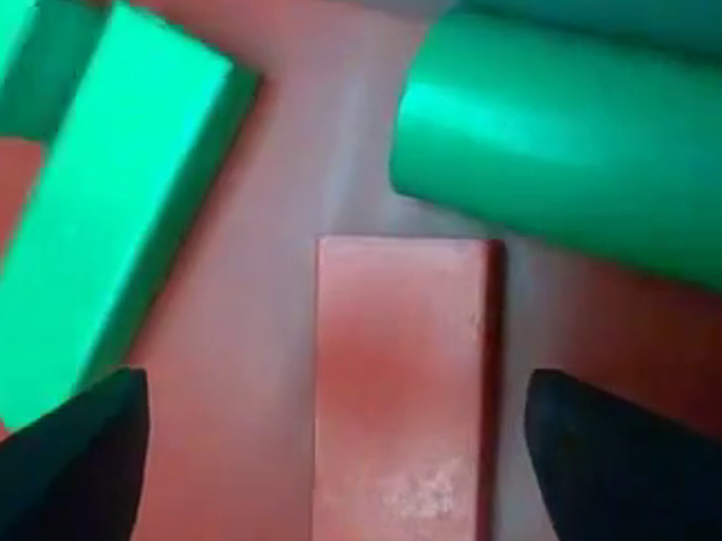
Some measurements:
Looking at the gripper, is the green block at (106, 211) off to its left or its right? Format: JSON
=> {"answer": "left"}
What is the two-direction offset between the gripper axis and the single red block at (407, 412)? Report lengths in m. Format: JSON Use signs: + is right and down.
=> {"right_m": 0.010, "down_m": 0.007}
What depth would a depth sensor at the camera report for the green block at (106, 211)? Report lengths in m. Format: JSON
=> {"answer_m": 0.144}
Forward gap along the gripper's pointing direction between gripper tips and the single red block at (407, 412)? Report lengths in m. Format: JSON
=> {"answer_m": 0.011}
